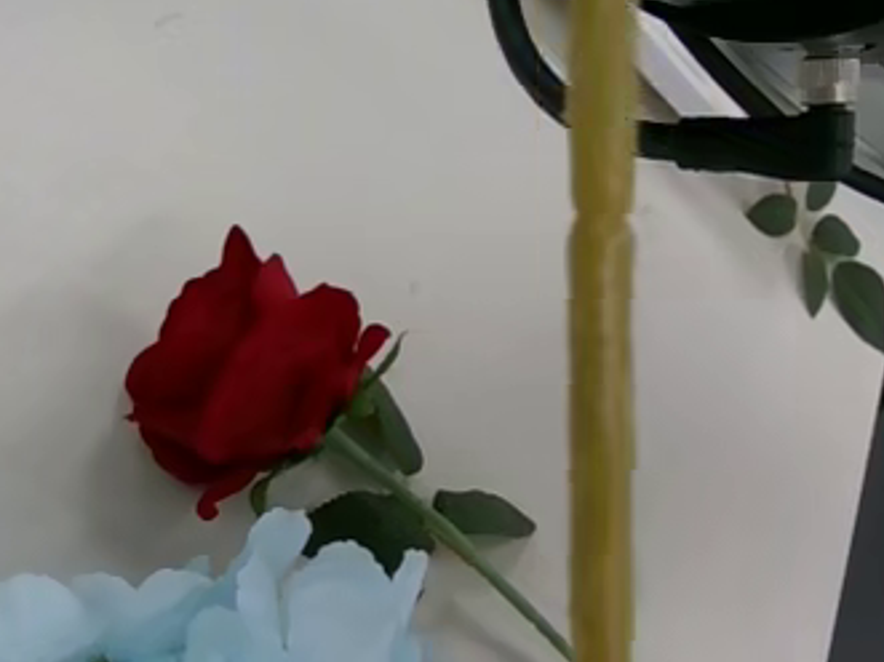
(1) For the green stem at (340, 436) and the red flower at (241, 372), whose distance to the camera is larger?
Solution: the green stem
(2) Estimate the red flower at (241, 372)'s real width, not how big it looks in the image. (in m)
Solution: roughly 0.062 m
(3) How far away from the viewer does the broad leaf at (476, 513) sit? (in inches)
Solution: roughly 17.0 in
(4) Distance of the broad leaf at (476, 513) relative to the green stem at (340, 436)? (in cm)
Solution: roughly 7.7 cm
